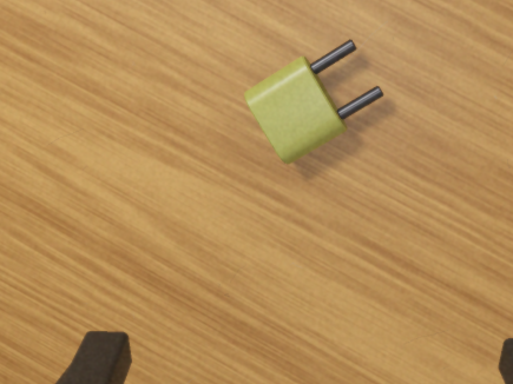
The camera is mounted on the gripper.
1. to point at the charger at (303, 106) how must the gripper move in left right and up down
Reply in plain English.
Depth aside, aligning with the charger at (303, 106) needs a move of 0.2 cm to the left and 3.4 cm up.
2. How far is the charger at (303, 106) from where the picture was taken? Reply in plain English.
The charger at (303, 106) lies at roughly 19.9 cm from the camera.
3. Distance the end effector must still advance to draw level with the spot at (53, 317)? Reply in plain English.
The remaining forward travel before the fingers are even with the spot at (53, 317) is 9.3 cm.
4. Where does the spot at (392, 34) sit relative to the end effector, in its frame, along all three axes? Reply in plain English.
The gripper-frame move from the fingertips to the spot at (392, 34) is 3.0 cm to the right, 5.6 cm up and 10.1 cm forward.
